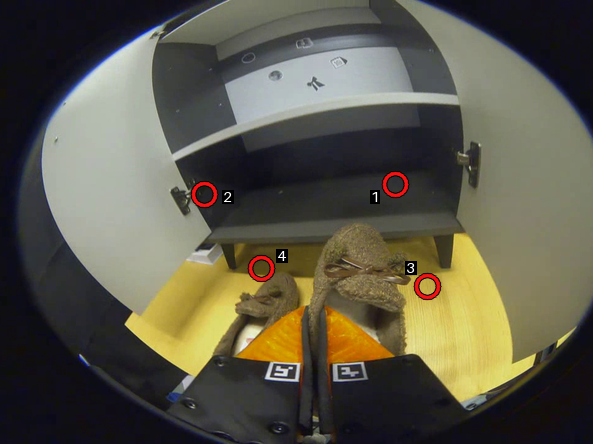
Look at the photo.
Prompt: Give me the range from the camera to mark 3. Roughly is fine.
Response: It's 260mm away.

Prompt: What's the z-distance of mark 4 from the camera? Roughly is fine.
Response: Roughly 415mm.

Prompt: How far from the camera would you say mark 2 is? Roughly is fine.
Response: Roughly 382mm.

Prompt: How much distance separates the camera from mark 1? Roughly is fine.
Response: Approximately 364mm.

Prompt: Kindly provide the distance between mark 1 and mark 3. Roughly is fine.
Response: Estimated: 236mm.

